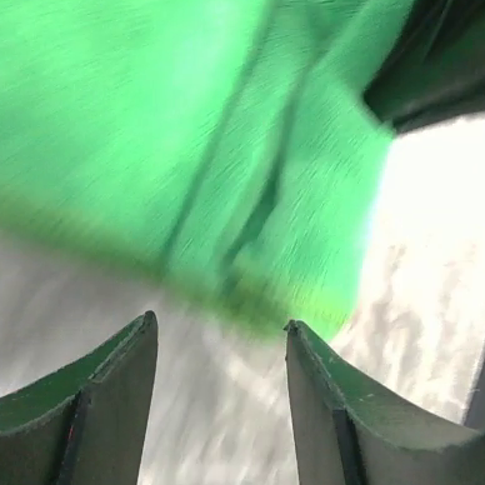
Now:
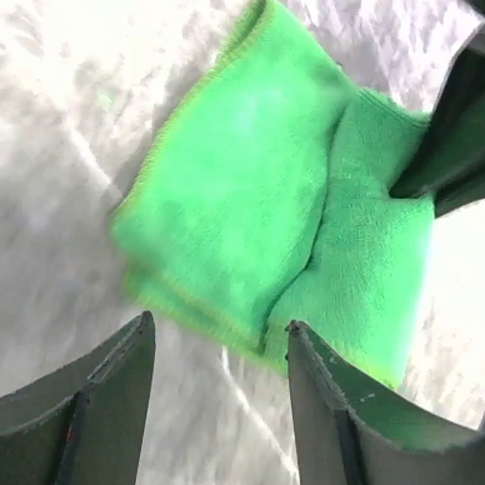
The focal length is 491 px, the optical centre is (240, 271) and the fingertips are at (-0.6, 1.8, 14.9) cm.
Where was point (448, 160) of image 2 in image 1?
[445, 67]
